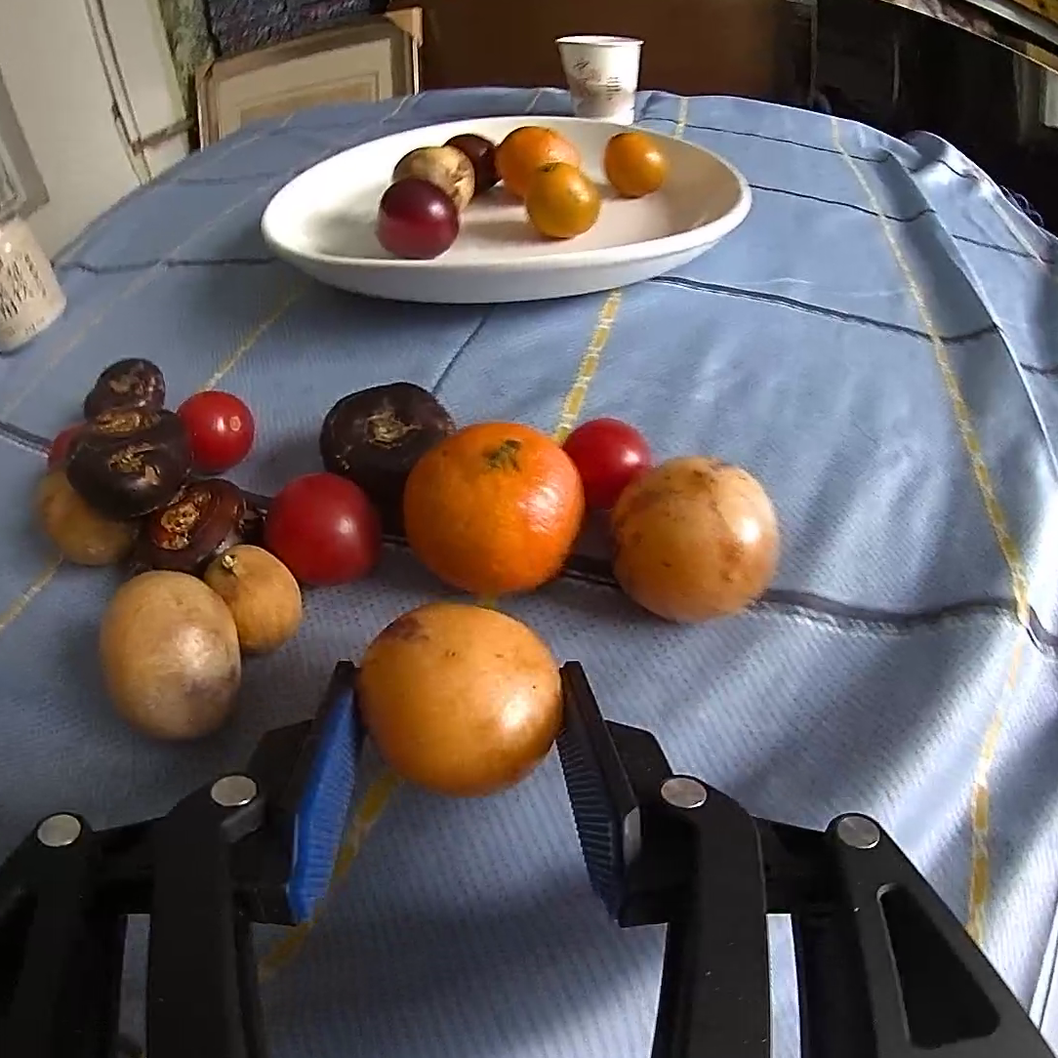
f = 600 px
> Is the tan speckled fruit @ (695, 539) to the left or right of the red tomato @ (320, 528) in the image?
right
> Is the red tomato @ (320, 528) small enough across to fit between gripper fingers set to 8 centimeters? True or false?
true
